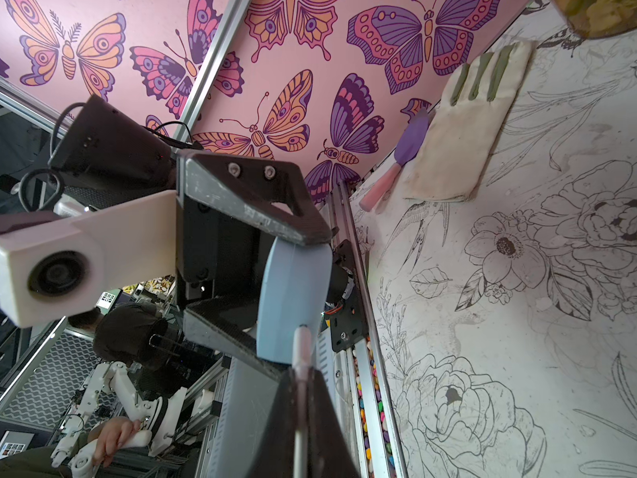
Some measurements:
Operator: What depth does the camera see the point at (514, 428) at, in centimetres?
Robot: Approx. 22.9 centimetres
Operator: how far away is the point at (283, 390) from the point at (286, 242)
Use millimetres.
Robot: Approx. 50 millimetres
